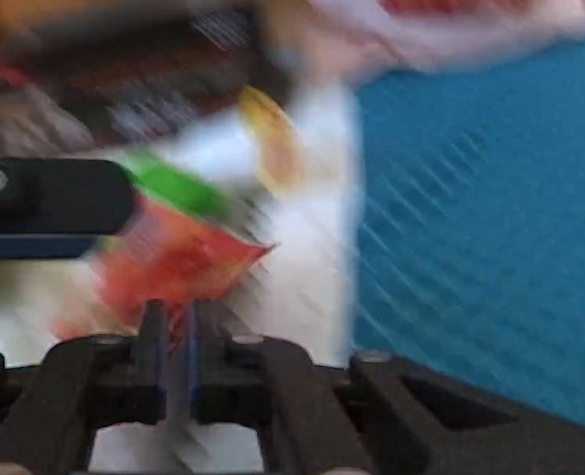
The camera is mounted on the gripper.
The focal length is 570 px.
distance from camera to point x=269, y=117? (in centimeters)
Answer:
27.8 cm.
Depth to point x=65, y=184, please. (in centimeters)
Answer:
12.0 cm.
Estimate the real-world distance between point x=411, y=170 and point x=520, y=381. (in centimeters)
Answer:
12.8 cm.
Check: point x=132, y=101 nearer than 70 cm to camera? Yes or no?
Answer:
Yes.
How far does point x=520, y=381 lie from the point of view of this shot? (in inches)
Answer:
6.9 in.
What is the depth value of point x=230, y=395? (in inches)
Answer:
3.5 in.
